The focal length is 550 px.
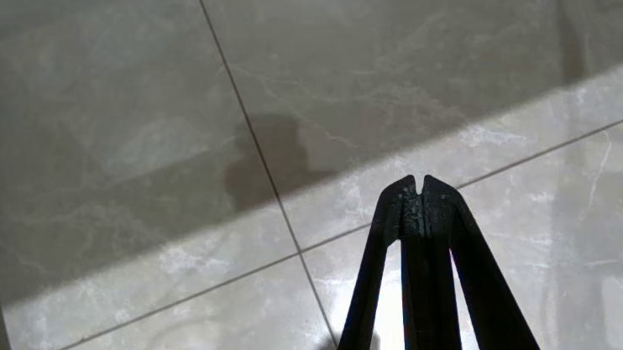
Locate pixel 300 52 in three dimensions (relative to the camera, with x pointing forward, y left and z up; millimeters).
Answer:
(805, 15, 173)

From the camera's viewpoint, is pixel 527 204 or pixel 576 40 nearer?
pixel 527 204

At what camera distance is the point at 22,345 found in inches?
27.37

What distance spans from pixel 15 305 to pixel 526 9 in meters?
0.797

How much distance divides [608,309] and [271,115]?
508mm

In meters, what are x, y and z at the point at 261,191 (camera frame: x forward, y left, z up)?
(0.735, 0.065, -0.023)

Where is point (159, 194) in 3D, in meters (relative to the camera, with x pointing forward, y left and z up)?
(0.747, 0.199, -0.027)

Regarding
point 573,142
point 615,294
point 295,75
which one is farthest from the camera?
point 295,75

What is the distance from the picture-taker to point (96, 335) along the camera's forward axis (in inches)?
27.16

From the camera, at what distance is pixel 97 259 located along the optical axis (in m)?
0.723

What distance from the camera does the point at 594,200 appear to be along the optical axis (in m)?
0.686

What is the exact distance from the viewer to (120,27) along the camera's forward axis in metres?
0.846

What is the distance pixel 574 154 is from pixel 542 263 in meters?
0.159

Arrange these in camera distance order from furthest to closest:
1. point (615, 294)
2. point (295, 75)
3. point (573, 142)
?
point (295, 75)
point (573, 142)
point (615, 294)

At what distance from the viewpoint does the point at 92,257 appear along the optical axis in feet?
2.379

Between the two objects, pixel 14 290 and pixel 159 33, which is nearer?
pixel 14 290

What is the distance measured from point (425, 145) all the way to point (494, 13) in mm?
235

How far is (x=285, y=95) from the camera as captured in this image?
2.568ft

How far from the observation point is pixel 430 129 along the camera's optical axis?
0.744m

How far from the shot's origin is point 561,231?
2.219ft

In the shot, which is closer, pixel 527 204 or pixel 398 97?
pixel 527 204

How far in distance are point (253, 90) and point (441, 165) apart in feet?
0.924

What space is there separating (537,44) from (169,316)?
2.044 feet
